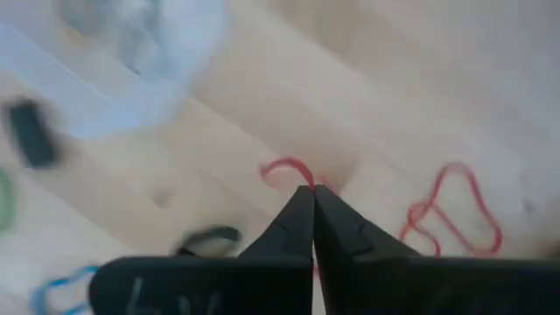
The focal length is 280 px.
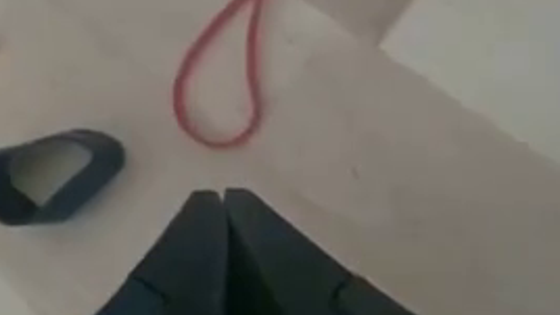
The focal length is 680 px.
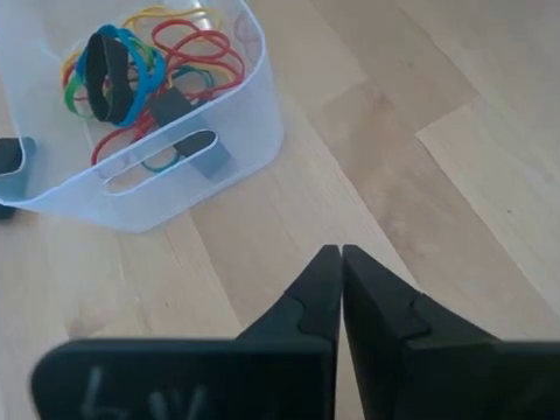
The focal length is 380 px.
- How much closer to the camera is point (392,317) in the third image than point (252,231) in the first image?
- 6.9in
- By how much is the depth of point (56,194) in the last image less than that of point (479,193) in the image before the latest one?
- 1.1in
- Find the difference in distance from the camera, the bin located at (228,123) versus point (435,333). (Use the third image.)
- 4.6in
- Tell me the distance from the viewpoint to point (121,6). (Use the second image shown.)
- 8.8in
